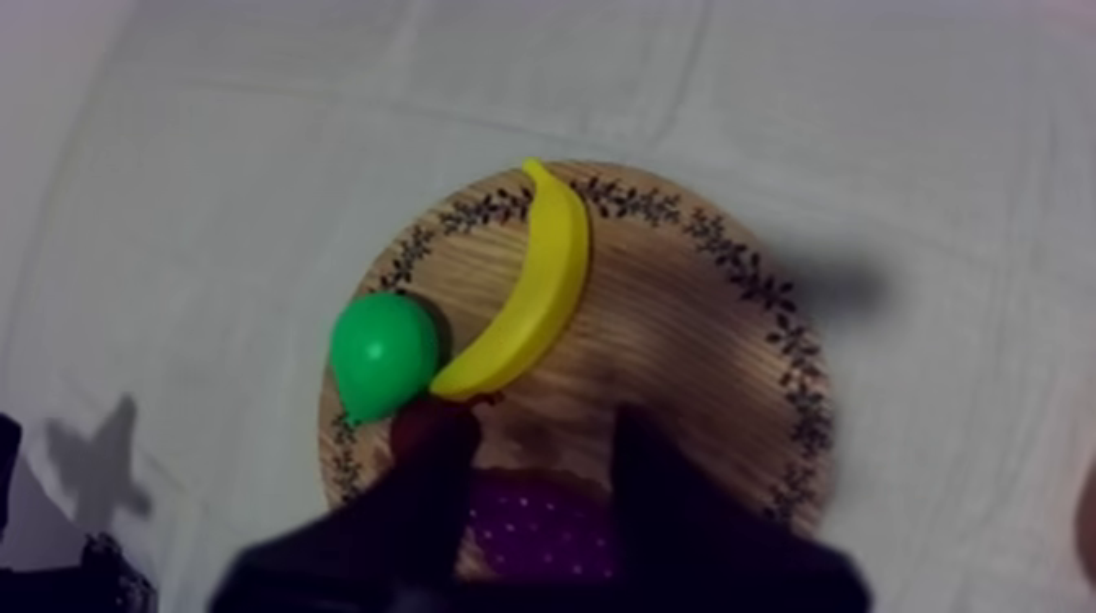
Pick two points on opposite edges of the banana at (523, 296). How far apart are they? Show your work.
Actual size ≈ 12.1 cm
Opposite edges: (484, 392), (569, 187)
Apparent size = √((569 - 484)² + (392 - 187)²) = 222 px
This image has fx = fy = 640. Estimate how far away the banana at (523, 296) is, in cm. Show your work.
Distance = focal length × actual size / apparent size = 640 × 12.1 / 222 = 34.9 cm
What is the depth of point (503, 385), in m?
0.350
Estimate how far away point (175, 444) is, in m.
0.434
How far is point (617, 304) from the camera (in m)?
0.355
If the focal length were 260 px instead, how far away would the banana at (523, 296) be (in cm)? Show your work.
Distance = focal length × actual size / apparent size = 260 × 12.1 / 222 = 14.2 cm
